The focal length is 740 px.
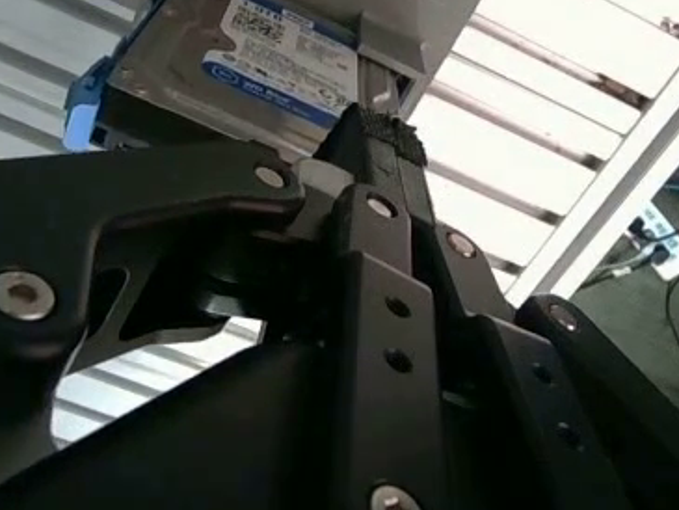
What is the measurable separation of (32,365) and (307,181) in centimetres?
6.7

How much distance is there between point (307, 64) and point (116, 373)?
0.297 m

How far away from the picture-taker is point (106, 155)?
0.097 m

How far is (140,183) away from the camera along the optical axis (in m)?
0.096

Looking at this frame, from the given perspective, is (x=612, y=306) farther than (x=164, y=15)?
Yes

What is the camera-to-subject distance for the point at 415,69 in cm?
32.3

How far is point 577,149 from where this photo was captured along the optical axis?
0.396m

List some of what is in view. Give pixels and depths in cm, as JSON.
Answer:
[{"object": "disk", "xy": [274, 60], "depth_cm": 27.4}]

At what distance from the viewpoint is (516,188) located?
0.409 m

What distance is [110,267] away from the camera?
0.301 ft

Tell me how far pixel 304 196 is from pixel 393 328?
0.031 meters

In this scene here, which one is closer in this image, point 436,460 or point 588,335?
point 436,460

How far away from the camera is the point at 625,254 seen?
1.461 meters

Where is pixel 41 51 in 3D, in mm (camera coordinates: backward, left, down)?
(-366, 152, -104)

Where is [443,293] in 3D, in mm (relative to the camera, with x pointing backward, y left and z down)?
(-115, -16, 6)

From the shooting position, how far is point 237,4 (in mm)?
300

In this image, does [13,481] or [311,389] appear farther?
[311,389]
